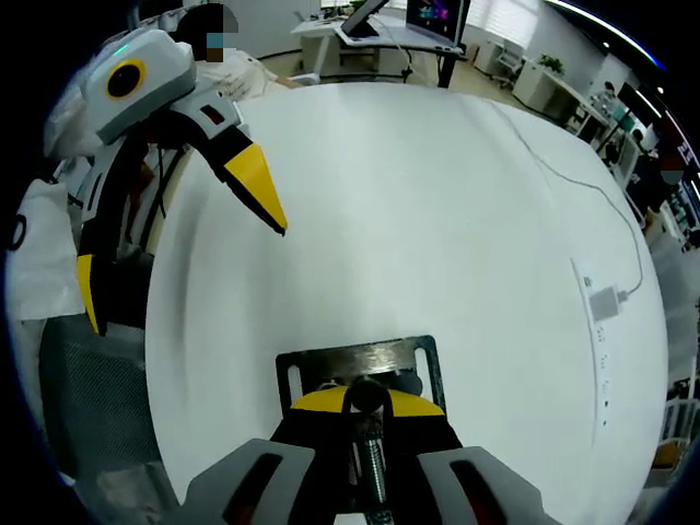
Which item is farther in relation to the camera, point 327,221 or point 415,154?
point 415,154

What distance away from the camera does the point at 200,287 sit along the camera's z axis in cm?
20.3

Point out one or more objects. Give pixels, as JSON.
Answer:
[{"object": "monitor", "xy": [434, 16]}]

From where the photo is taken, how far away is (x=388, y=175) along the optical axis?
25.7 cm

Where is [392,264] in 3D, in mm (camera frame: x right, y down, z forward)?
(30, -14, 217)

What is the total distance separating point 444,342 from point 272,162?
0.959 ft

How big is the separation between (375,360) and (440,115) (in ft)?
1.34

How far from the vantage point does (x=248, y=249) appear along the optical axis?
0.717ft

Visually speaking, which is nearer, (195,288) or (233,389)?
(233,389)

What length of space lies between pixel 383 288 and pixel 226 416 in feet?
0.63

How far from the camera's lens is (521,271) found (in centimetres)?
22.0

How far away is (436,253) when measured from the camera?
22.3 centimetres

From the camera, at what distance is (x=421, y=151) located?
0.912ft

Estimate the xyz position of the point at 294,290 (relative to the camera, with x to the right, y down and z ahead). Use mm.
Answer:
(-59, 11, 205)

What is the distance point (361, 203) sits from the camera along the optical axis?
24.1 cm

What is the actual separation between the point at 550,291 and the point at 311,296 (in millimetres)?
276

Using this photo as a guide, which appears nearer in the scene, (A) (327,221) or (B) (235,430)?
(B) (235,430)

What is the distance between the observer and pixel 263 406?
16.8 centimetres
